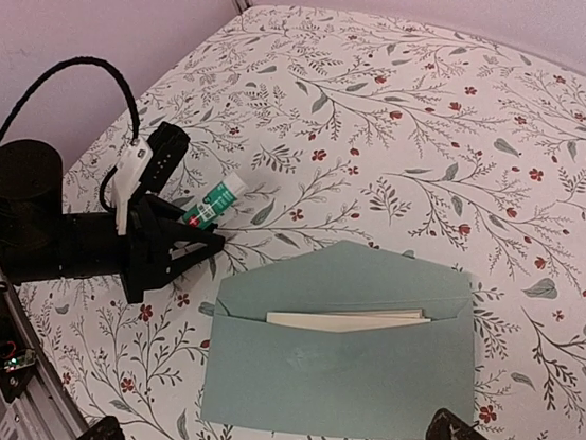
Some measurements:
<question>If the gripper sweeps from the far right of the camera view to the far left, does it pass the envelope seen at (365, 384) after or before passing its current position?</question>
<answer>Before</answer>
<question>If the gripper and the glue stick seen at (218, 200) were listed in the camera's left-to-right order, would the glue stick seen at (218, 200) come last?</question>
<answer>No</answer>
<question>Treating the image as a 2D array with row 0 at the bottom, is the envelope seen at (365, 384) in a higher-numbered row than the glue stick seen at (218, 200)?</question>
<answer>No</answer>
